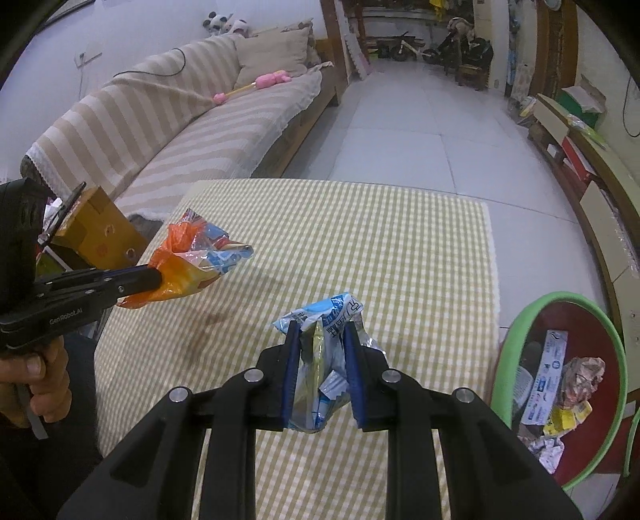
viewer distance to pixel (301, 418) - 9.4 cm
pixel (343, 99) / pixel (301, 418) distance - 216.5 cm
pixel (206, 184) camera distance - 42.8 cm
